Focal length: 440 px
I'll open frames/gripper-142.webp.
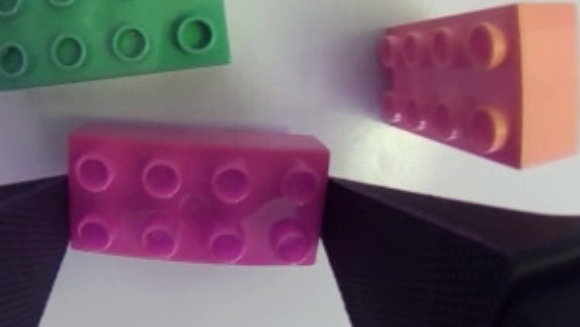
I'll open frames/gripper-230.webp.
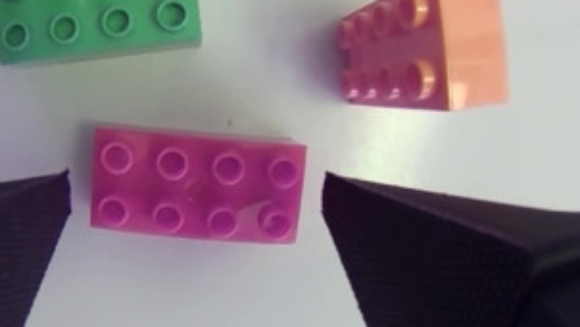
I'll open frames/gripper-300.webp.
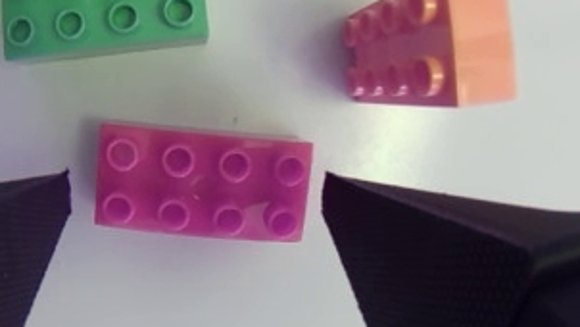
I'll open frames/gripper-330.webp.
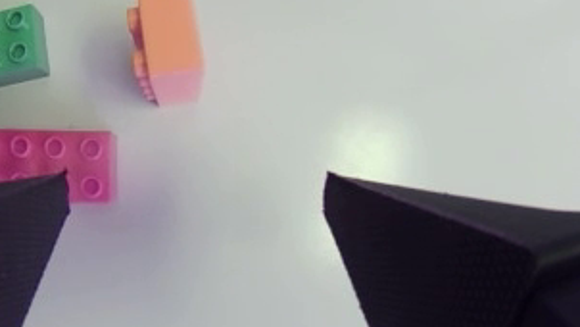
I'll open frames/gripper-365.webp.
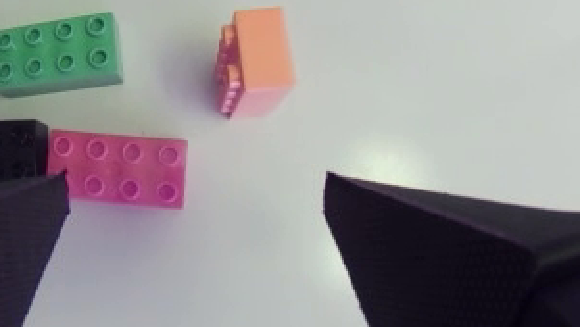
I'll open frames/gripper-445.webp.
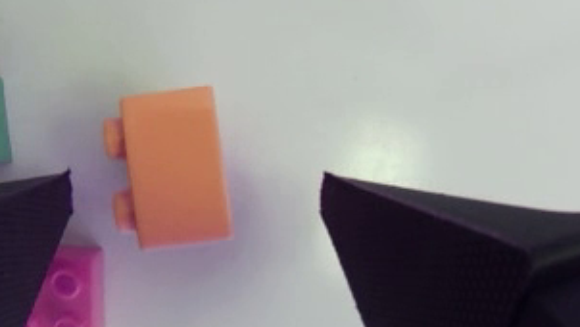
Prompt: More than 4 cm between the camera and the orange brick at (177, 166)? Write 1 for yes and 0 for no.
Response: 1

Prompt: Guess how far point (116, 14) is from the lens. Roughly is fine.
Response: ~14 cm

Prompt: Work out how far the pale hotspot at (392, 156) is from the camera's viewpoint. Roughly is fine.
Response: ~16 cm

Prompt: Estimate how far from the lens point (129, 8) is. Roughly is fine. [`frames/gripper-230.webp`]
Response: ~11 cm

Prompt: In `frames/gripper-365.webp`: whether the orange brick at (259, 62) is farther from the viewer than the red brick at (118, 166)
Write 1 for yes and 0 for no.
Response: 0

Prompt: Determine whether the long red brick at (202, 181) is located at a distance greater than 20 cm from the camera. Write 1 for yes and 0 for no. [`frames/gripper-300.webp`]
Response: 0

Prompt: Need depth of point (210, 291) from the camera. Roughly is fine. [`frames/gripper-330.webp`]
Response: ~20 cm

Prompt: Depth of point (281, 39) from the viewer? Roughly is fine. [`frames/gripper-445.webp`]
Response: ~15 cm

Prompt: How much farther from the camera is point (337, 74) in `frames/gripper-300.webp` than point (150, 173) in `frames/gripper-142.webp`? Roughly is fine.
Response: 5 cm

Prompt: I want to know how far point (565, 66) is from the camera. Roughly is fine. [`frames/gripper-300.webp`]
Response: ~17 cm

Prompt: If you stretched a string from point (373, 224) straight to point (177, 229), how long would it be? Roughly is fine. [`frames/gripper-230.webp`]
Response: ~6 cm

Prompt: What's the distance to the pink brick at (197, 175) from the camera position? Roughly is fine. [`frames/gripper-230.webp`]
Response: ~12 cm

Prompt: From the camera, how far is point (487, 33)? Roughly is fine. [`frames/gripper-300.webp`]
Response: ~9 cm

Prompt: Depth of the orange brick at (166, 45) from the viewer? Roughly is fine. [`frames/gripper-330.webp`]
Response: ~13 cm

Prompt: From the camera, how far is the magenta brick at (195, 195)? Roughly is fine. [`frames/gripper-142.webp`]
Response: ~10 cm

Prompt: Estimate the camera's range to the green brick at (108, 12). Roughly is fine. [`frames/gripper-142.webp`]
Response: ~9 cm

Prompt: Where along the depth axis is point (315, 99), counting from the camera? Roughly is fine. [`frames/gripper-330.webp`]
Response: ~21 cm

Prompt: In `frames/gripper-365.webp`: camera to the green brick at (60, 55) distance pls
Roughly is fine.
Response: ~18 cm

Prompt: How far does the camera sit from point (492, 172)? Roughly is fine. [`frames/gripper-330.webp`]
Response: ~24 cm

